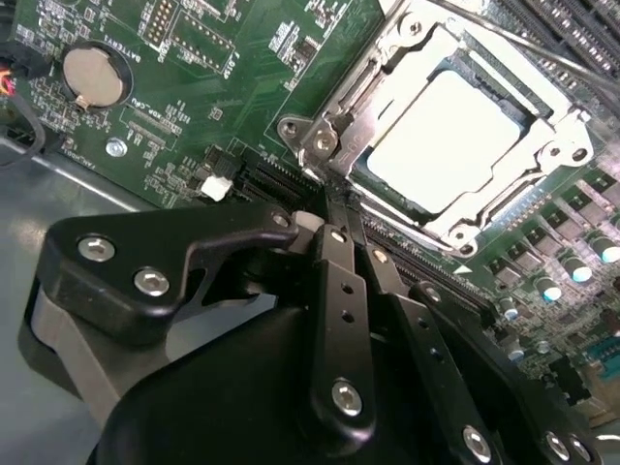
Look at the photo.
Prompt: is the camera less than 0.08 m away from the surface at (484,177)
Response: no

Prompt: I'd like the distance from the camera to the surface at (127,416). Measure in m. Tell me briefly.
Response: Maybe 0.052 m.

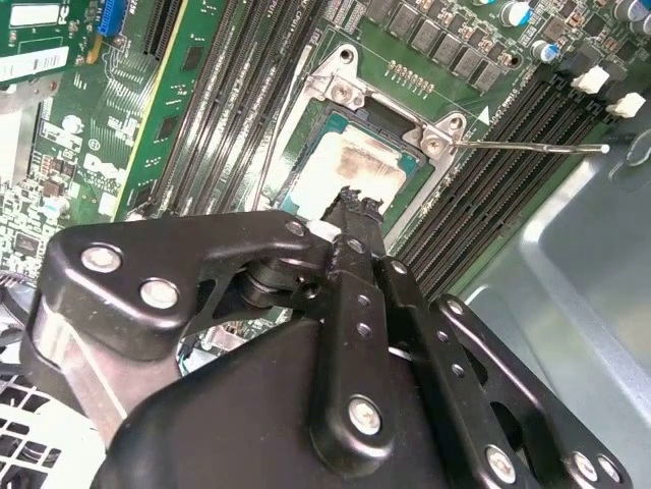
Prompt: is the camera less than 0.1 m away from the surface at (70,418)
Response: no

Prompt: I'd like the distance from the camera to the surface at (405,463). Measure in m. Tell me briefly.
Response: Maybe 0.065 m.

